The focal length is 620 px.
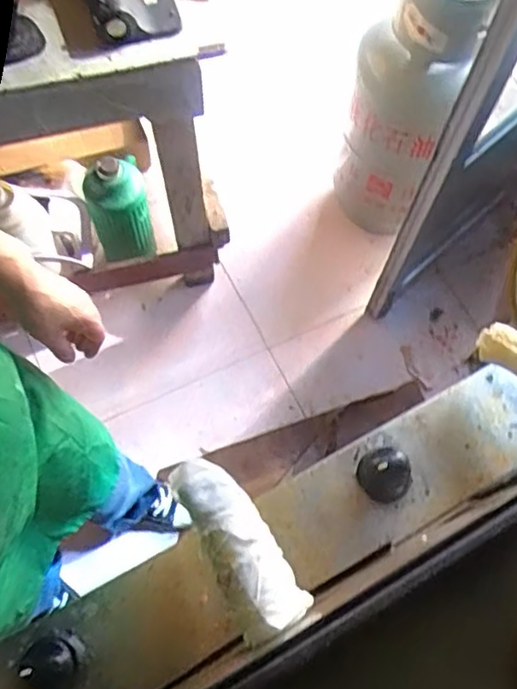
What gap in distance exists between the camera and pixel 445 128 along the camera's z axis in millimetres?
1180

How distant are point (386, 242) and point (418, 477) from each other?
3.709ft

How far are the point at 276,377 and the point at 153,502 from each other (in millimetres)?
442

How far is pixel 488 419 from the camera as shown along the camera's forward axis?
0.64 m

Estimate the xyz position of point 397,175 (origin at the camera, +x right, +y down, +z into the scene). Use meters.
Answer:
(0.320, -0.387, 1.416)

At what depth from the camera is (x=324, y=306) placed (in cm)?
161.2

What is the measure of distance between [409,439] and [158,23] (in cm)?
75.1

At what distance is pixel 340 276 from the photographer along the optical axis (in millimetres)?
1635

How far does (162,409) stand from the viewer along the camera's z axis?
1462 mm

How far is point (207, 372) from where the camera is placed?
1.53m

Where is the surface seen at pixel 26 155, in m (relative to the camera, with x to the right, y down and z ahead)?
(-0.571, -0.466, 1.557)

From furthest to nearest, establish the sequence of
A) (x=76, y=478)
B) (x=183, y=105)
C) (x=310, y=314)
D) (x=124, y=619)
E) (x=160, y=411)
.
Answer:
1. (x=310, y=314)
2. (x=160, y=411)
3. (x=183, y=105)
4. (x=76, y=478)
5. (x=124, y=619)

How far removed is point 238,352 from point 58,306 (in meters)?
0.95

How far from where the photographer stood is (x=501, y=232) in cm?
157.9

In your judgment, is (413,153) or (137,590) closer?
(137,590)

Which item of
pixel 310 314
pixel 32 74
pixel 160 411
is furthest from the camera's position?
pixel 310 314

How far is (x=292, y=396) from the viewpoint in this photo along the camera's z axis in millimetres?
1517

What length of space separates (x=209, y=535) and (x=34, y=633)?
0.26 metres

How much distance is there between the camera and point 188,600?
21.89 inches

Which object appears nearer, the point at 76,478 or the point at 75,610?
the point at 75,610

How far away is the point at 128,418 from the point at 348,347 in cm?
56.4

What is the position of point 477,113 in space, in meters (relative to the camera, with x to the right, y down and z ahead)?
(0.380, -0.400, 1.069)

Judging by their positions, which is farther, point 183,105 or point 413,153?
point 413,153
